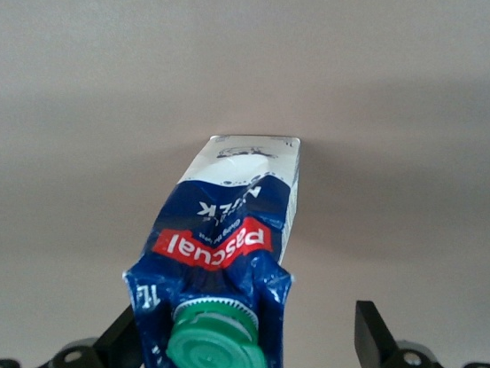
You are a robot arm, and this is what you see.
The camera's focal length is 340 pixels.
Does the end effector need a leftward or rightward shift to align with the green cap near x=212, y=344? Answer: left
